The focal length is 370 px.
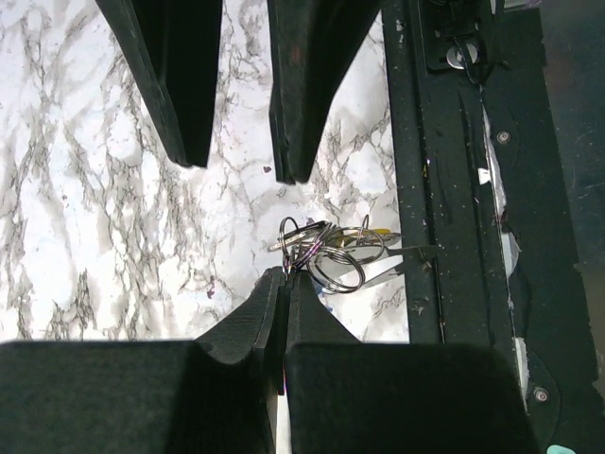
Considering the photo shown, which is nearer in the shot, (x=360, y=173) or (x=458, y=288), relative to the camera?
(x=458, y=288)

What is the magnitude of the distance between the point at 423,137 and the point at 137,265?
0.354 meters

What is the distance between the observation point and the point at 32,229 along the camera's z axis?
18.82 inches

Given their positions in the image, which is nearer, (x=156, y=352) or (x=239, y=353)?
(x=156, y=352)

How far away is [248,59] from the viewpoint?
44.7cm

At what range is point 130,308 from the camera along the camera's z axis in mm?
428

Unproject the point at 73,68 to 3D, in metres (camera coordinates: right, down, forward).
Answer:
(-0.322, -0.226, 0.508)

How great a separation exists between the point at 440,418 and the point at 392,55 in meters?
0.445

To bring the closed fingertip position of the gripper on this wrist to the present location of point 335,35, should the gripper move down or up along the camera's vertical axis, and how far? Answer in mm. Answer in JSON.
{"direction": "up", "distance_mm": 70}

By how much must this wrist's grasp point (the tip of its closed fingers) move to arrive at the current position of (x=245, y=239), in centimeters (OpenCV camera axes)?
(-6.0, -1.0, 26.1)

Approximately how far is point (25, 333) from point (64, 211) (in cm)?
15.8

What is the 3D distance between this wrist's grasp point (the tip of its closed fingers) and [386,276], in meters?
0.237

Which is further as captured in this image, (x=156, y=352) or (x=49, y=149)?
(x=49, y=149)

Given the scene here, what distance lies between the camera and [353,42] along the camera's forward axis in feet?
0.345

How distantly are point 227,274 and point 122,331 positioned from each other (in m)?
0.144

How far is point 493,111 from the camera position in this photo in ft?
1.218

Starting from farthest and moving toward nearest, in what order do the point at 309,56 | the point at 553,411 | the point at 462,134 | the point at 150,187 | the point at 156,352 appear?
the point at 150,187 > the point at 462,134 > the point at 553,411 > the point at 309,56 > the point at 156,352

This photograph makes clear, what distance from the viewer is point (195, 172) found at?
0.438 meters

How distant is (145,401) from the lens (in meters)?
0.031

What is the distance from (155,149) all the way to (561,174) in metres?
0.444

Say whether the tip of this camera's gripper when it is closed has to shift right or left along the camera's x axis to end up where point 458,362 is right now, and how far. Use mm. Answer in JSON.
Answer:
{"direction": "right", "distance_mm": 21}

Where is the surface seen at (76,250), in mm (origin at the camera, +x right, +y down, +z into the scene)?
(-286, 23, 457)

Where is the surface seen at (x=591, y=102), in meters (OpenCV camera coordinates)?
(0.275, -0.124, 0.352)

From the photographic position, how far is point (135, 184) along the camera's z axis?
453mm

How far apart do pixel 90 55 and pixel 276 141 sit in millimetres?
540

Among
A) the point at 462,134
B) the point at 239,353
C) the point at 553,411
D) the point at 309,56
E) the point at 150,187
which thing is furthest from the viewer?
the point at 150,187

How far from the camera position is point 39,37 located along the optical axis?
0.531 m
